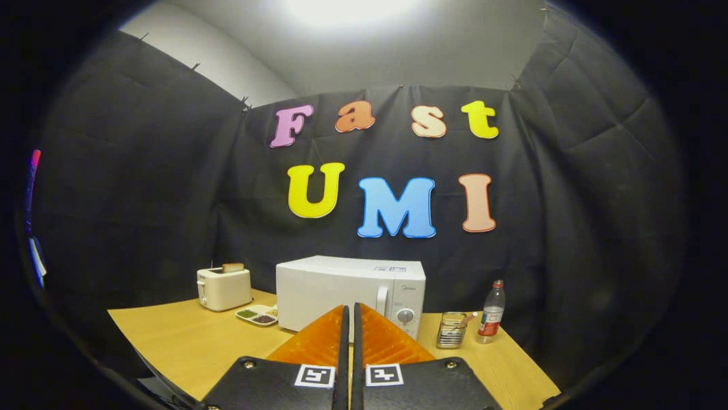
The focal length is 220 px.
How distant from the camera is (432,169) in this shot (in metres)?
0.981

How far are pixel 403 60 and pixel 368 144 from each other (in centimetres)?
175.0

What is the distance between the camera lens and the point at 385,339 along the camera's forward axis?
0.093 meters

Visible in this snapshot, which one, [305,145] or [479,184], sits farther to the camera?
[305,145]

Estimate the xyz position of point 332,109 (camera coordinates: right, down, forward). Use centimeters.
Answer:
(-18.1, -65.3, 121.3)

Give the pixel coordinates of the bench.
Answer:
[185, 345]

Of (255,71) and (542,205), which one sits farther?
(255,71)

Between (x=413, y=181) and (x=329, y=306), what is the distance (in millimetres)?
702

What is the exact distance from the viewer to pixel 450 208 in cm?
91.4

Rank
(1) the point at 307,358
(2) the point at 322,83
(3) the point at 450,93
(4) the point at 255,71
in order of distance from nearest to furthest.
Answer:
(1) the point at 307,358, (3) the point at 450,93, (4) the point at 255,71, (2) the point at 322,83

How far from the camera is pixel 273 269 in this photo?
3.247 feet

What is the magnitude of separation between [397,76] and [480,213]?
219.8 cm

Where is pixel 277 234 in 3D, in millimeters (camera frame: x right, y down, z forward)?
(-426, 166, 1042)

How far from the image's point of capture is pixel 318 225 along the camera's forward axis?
3.325 ft

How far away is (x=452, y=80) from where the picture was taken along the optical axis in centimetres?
209.0

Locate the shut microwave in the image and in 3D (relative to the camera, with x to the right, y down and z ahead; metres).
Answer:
(349, 290), at (-0.033, 0.231, 0.496)

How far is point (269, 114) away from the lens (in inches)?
50.19

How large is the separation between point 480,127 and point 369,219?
0.804 m

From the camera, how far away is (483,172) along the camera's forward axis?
930 millimetres
